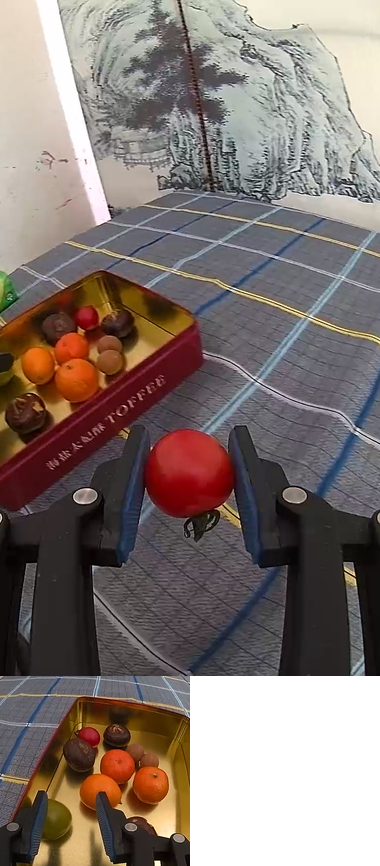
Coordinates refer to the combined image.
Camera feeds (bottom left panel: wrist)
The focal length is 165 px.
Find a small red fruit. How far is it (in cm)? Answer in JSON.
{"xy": [89, 737], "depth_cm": 20.7}
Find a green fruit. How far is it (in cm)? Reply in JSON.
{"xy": [58, 823], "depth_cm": 13.2}
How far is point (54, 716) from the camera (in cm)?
28.8
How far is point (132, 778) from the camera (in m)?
0.190
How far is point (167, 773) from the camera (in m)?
0.190
